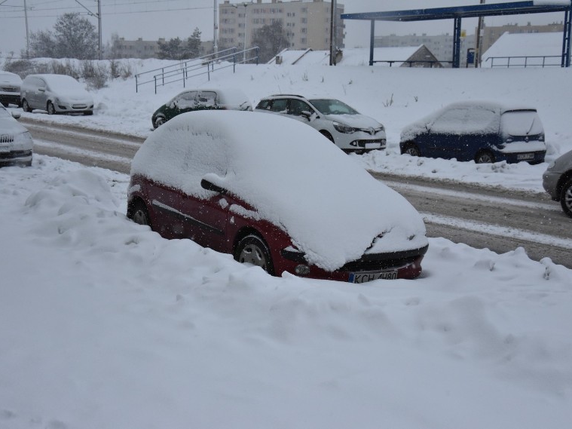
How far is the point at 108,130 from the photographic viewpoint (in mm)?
21561

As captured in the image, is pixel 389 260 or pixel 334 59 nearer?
pixel 389 260

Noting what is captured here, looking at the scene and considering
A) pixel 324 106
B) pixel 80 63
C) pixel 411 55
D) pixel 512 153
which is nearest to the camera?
pixel 512 153

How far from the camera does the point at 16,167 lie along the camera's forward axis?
13054 millimetres

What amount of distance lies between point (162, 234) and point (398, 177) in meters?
7.47

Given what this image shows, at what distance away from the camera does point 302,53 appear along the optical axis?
5455 centimetres

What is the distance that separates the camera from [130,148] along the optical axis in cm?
1738

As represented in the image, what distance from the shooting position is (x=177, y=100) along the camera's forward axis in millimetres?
21516

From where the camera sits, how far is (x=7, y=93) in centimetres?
3015

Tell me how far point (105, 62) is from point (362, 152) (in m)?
32.8

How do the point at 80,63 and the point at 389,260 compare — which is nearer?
the point at 389,260

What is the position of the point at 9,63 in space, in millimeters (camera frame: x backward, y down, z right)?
(-51471, -12780, -23448)

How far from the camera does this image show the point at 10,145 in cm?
1279

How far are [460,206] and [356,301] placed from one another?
6.51 meters

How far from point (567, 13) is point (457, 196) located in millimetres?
21300

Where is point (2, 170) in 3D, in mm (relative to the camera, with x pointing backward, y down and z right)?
(-12697, -930, -5925)

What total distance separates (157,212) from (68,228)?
103 centimetres

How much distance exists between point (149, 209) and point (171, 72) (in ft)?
102

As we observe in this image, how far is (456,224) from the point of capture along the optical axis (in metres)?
9.41

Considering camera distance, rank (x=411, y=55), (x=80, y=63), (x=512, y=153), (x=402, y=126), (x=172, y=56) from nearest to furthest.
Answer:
(x=512, y=153) < (x=402, y=126) < (x=80, y=63) < (x=411, y=55) < (x=172, y=56)

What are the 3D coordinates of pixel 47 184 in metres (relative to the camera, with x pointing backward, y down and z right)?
(-10.35, -0.51, -4.07)

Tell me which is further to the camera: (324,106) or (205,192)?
(324,106)

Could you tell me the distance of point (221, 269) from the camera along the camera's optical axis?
18.3 feet
